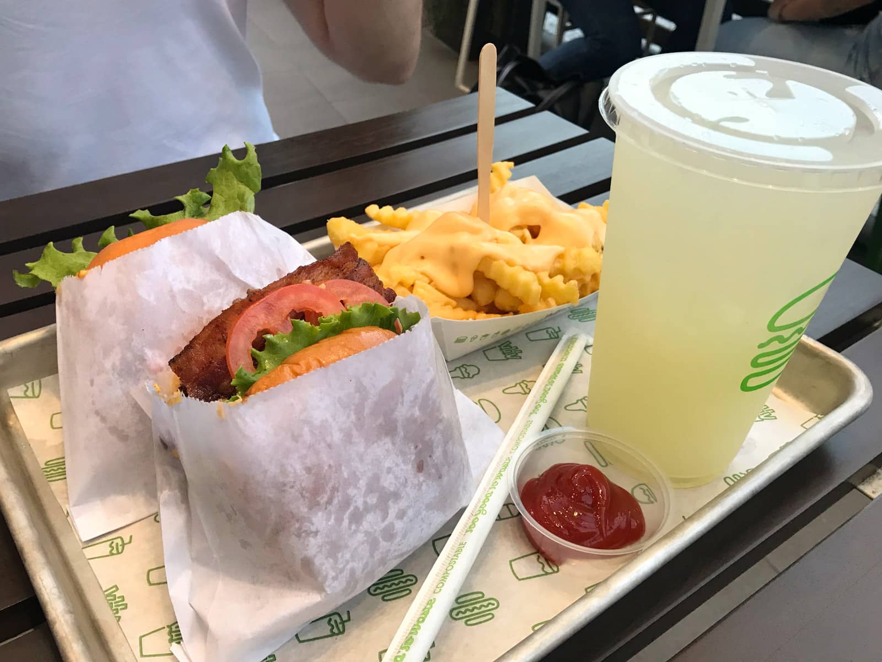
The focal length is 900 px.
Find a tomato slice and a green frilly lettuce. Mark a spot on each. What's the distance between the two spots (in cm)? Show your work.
Tomato slice: at (274, 319), depth ≈ 35.4 cm
Green frilly lettuce: at (194, 204), depth ≈ 45.3 cm
Offset in the image plane ≈ 8.3 cm
Depth offset = 45.3 − 35.4 = 9.9 cm
Total distance = √(offset in the image plane² + depth offset²) = √(8.3² + 9.9²) = 12.9 cm
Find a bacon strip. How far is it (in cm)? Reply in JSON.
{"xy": [214, 335], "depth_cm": 36.5}
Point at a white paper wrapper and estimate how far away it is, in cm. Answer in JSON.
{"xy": [140, 347], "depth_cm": 38.3}
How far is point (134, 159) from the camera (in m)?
0.58
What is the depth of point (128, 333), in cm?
37.9
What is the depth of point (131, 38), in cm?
55.1
